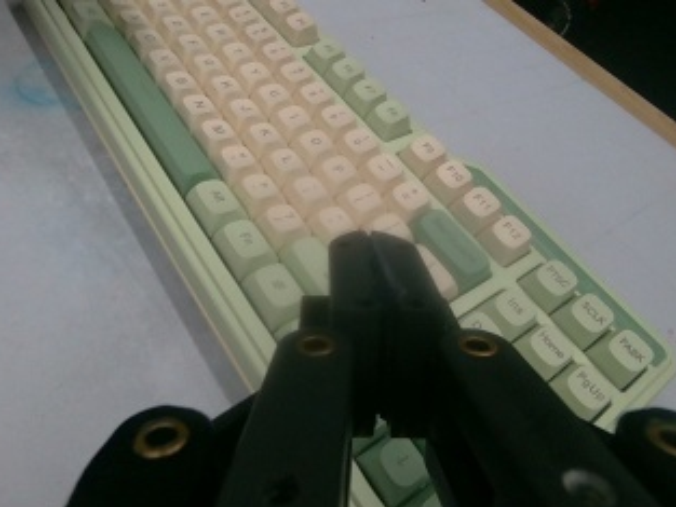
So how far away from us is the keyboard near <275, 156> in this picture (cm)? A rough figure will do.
21
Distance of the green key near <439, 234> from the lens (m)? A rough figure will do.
0.20
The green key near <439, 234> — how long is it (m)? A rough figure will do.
0.04
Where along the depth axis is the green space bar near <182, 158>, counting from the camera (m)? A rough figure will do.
0.20
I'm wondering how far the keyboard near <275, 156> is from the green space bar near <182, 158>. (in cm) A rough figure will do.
4
